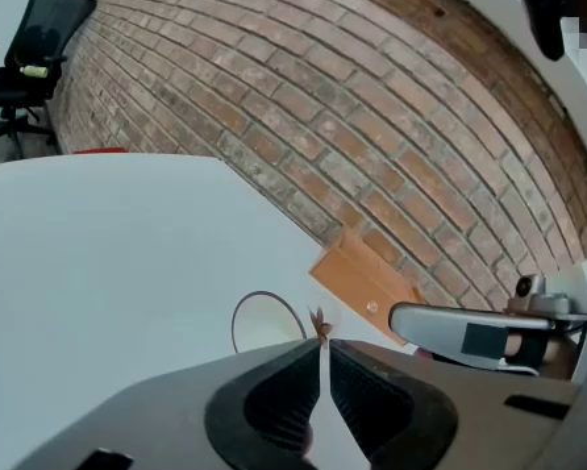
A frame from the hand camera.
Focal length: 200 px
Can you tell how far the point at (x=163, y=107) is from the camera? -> About 50.3 centimetres
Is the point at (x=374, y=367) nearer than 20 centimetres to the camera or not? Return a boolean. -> True
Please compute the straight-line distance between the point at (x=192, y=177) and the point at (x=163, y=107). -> About 38.6 centimetres
